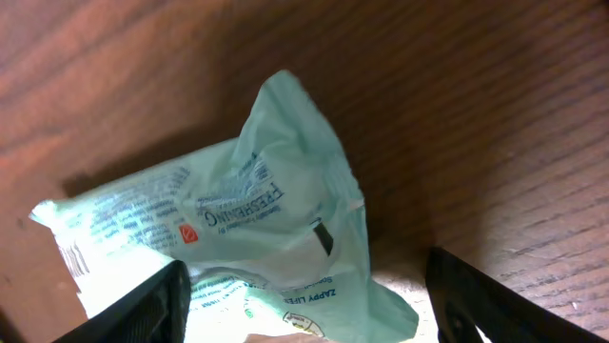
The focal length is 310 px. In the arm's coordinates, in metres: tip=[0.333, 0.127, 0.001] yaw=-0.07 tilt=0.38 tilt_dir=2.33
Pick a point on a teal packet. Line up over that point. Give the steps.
Teal packet: at (245, 209)
Going straight down, the gripper lands at: (300, 283)
Gap right in the picture ≈ -0.014 m
Gap up in the picture ≈ 0.025 m
Picture right, in the arm's axes = (cos(yaw), sin(yaw)) = (cos(-0.07), sin(-0.07)) = (0.998, -0.070)
Picture up, in the arm's axes = (-sin(yaw), cos(yaw)) = (0.070, 0.998)
Move = gap right · picture right + gap up · picture up = -0.014 · (0.998, -0.070) + 0.025 · (0.070, 0.998) = (-0.012, 0.026) m
Target = tip + move = (0.333, 0.127) + (-0.012, 0.026) = (0.321, 0.153) m
Length of the move = √((-0.012)² + 0.026²) = 0.029 m
Lined up to begin with (within 0.02 m)? 0.029 ≥ 0.02, so no
